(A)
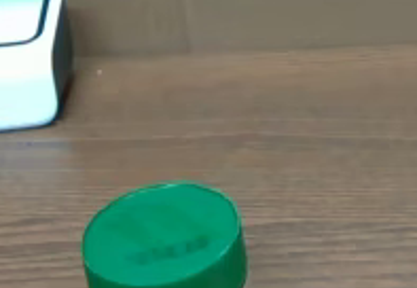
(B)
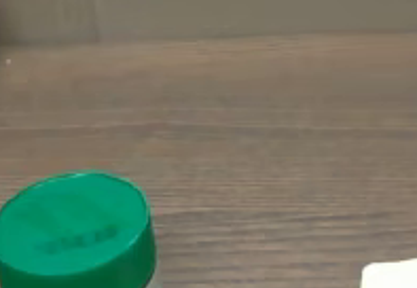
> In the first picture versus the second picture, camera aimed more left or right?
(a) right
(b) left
b
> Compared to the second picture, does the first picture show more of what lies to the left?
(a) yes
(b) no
a
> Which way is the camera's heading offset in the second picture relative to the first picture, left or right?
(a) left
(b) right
b
